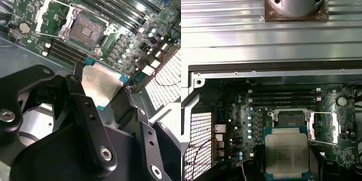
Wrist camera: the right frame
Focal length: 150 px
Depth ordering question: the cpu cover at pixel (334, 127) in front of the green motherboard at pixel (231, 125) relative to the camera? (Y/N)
Y.
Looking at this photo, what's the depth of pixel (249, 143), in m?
0.336 m.
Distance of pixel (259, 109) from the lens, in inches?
13.5 in.
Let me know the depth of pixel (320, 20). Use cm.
37.5 cm.
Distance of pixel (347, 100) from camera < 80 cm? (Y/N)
Y.
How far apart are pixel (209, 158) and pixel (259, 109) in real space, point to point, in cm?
13.8 cm.
